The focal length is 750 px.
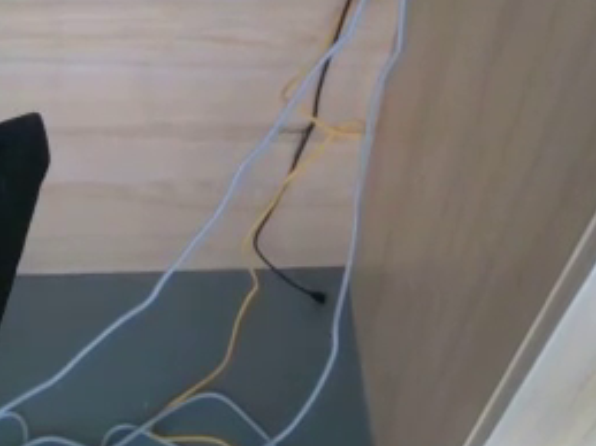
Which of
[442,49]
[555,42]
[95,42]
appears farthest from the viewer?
[95,42]

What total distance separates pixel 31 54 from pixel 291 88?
12.61 inches

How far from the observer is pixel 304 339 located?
118.8cm

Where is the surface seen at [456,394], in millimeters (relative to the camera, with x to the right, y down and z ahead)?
(150, 165, 749)

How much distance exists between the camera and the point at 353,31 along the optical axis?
0.89 m

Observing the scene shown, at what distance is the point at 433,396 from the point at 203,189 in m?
0.46

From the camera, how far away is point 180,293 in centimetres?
121.2

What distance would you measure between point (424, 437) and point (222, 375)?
38.9 cm

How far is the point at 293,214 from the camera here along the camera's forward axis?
115.5 cm

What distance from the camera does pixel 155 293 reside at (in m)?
1.21

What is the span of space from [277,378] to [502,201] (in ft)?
2.05

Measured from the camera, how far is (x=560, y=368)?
58.3cm

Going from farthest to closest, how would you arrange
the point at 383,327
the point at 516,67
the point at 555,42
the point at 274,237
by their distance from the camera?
the point at 274,237 → the point at 383,327 → the point at 516,67 → the point at 555,42

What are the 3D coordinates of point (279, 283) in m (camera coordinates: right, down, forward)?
(-0.032, 0.100, 1.233)

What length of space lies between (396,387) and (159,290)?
1.407ft

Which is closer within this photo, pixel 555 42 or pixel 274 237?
pixel 555 42

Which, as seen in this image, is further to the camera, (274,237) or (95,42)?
(274,237)

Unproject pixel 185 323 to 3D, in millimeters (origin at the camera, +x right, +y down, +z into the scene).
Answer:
(-176, 156, 1186)

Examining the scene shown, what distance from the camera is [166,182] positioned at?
109.0 cm

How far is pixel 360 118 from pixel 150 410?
51.2 cm

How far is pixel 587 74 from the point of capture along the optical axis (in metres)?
0.47

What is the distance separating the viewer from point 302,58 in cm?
92.9

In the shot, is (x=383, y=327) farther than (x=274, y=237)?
No
